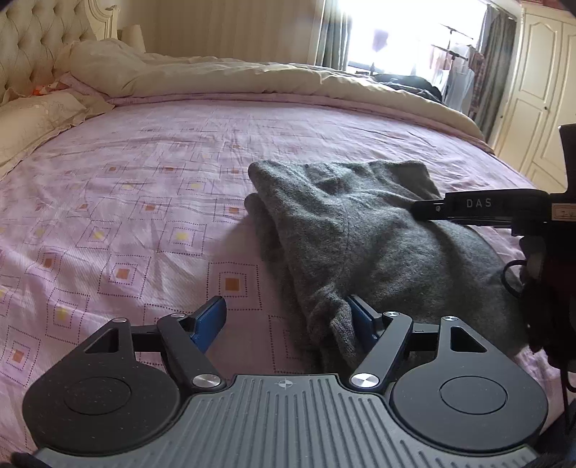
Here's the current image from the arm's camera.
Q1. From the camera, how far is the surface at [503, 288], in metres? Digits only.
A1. 0.145

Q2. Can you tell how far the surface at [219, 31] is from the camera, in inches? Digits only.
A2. 66.4

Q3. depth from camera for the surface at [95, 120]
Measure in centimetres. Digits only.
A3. 49.7

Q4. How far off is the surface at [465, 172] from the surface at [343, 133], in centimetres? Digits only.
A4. 26.7

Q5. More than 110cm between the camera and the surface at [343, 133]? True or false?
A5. false

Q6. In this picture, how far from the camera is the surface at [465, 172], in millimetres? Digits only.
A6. 443

